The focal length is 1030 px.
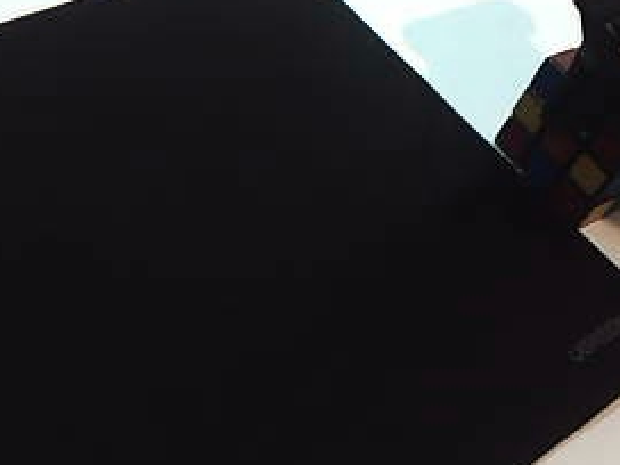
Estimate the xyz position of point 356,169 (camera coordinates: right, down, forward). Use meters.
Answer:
(0.021, -0.028, 0.471)

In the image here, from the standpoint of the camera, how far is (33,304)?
38.3 centimetres

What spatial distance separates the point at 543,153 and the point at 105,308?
0.702 ft

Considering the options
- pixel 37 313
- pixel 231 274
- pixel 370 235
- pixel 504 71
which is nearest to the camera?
pixel 37 313

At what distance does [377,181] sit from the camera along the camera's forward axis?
0.471 metres

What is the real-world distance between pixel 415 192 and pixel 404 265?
4.3cm

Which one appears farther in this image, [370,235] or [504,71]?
[504,71]

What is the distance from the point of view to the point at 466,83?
1.748 feet

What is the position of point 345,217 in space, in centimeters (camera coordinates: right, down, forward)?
(1.5, -0.7, 45.3)

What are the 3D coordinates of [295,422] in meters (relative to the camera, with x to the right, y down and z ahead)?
(-0.006, 0.070, 0.388)

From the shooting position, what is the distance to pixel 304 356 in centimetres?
40.6

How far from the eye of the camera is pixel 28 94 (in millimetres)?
442

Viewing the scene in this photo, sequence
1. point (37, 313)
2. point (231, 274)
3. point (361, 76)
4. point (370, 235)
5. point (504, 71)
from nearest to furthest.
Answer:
point (37, 313) < point (231, 274) < point (370, 235) < point (361, 76) < point (504, 71)

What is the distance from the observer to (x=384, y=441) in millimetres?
395

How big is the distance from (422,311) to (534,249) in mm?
69

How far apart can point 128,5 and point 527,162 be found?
20.3cm

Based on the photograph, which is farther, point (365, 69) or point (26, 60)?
point (365, 69)

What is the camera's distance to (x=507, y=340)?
0.439 meters

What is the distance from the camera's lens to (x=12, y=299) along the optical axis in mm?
381

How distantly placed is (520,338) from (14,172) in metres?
0.219

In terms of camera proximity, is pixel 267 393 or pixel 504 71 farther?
pixel 504 71

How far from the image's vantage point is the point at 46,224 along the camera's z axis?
15.97 inches

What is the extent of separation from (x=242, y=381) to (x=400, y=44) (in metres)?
0.221
